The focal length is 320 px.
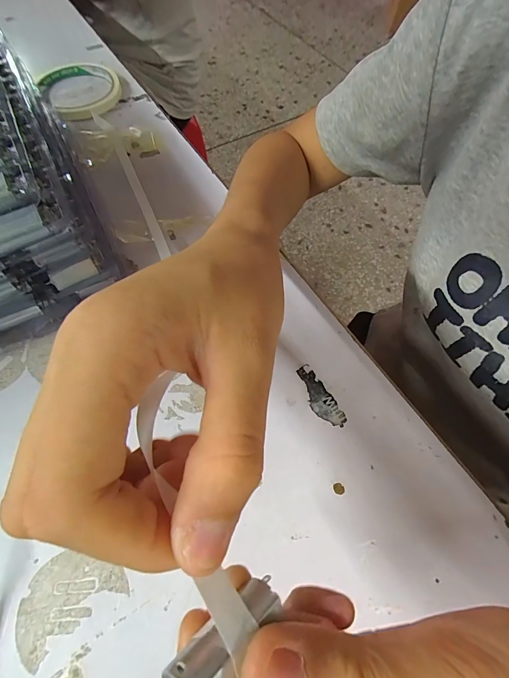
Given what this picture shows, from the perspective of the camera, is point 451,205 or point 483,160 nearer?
point 483,160

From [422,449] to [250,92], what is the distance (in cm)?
188.0

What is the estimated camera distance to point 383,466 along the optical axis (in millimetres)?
201

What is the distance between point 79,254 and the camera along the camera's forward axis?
20.4 cm

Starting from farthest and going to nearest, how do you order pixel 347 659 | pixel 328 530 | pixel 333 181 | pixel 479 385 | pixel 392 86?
pixel 333 181
pixel 479 385
pixel 392 86
pixel 328 530
pixel 347 659

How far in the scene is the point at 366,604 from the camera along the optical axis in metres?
0.17

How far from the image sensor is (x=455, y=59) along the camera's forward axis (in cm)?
18.0

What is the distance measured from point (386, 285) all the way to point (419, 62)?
1.04m

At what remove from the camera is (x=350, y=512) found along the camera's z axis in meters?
0.19

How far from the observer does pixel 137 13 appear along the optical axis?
1.860 feet

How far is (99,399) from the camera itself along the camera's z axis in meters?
0.07

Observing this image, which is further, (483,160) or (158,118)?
(158,118)

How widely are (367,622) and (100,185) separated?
37.4 centimetres

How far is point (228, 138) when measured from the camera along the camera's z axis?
4.806 ft

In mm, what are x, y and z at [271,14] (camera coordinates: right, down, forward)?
(96, -1849, 1838)

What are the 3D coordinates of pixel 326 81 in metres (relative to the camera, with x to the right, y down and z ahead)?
(0.368, -1.317, 1.653)

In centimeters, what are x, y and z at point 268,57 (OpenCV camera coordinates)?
(7.5, -151.3, 173.4)

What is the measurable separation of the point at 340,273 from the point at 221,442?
118.6 centimetres

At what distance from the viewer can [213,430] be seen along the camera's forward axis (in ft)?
0.26

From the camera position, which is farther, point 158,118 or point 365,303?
point 365,303

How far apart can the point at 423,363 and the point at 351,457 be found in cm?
16.3

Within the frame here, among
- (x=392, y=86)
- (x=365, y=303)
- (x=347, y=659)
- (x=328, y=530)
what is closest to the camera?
(x=347, y=659)

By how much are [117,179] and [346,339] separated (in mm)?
255
